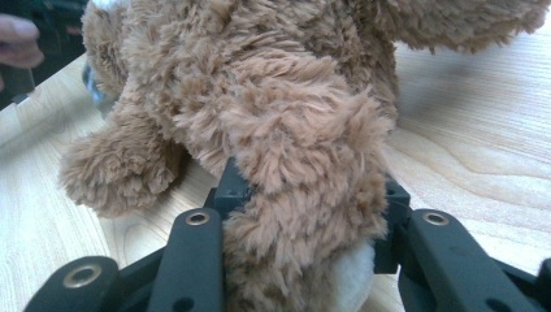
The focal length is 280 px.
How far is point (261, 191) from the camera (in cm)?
7.3
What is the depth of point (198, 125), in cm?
9.5
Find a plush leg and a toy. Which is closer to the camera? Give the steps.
Plush leg: pixel (121, 163), depth ≈ 15.5 cm
Toy: pixel (254, 81), depth ≈ 8.6 cm
Comparison: 8.6 < 15.5
Closer: toy
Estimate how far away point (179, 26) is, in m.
0.108
